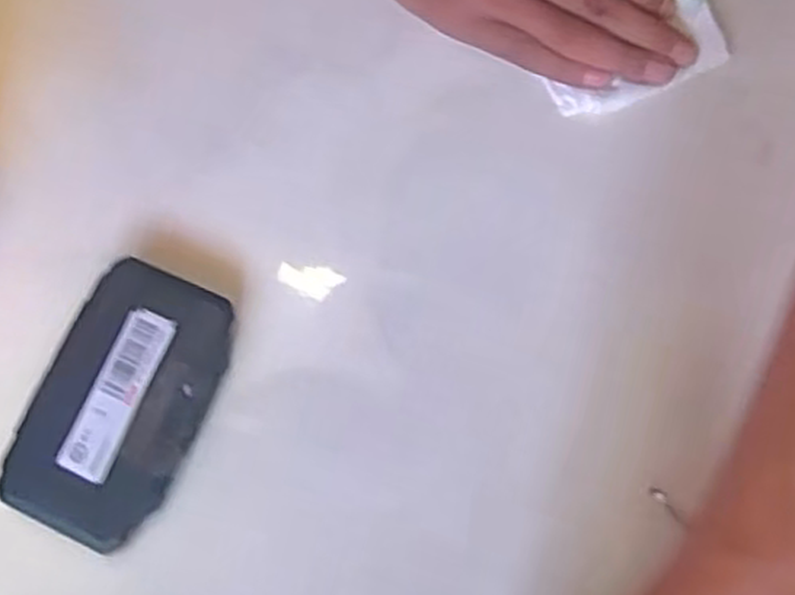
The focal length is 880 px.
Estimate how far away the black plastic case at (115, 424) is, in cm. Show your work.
Endpoints: (184, 279), (57, 533)
Physical span ≈ 13.6 cm
Span in pixels = sqrt((184 - 57)^2 + (533 - 279)^2) = 284 px
Depth = focal length * physical span / span in pixels = 880 * 13.6 / 284 = 42.1 cm
